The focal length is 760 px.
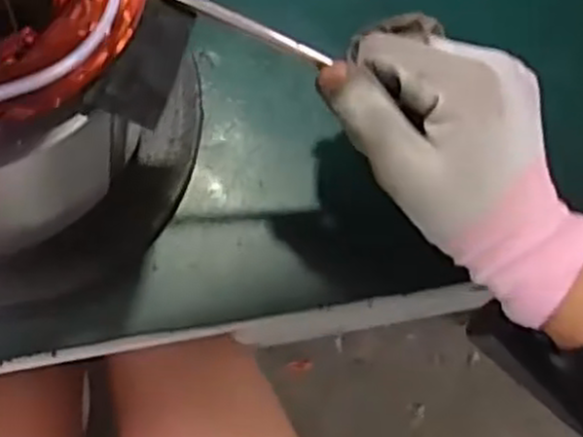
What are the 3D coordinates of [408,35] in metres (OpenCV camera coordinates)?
(0.049, -0.079, 0.330)

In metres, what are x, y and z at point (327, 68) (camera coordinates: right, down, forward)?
(0.013, -0.058, 0.295)

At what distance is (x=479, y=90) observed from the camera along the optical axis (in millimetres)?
308

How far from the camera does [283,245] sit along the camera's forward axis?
1.276ft

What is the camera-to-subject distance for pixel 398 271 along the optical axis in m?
0.395

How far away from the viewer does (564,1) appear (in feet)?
1.463

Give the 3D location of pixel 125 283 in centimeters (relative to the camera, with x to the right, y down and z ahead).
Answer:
(-8.0, 3.1, 36.5)

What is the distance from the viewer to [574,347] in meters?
0.334

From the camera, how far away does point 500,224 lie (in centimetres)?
32.6

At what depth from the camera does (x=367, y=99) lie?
0.977 feet

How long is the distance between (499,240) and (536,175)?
34 mm

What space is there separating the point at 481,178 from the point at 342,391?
810 mm

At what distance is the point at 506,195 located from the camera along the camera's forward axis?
0.325 meters

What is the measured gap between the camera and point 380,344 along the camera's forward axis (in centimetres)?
110.8
